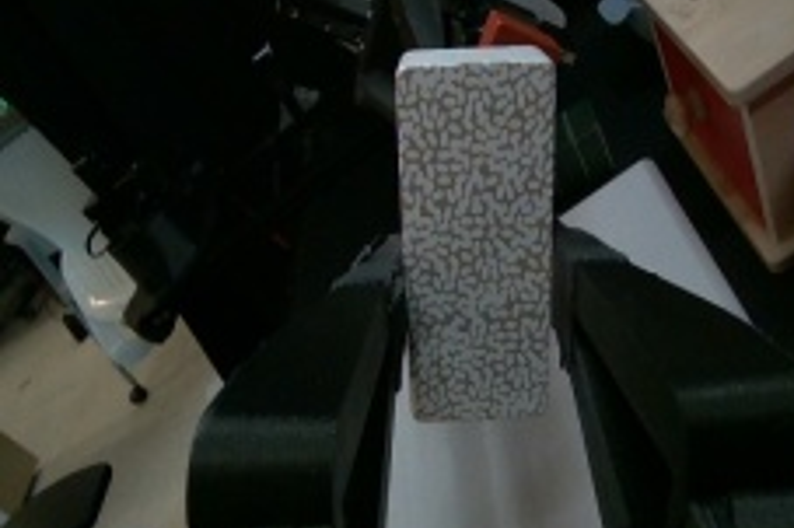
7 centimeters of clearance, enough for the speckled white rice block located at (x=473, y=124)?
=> yes
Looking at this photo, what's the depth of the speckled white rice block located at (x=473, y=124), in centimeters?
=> 12.1 centimeters
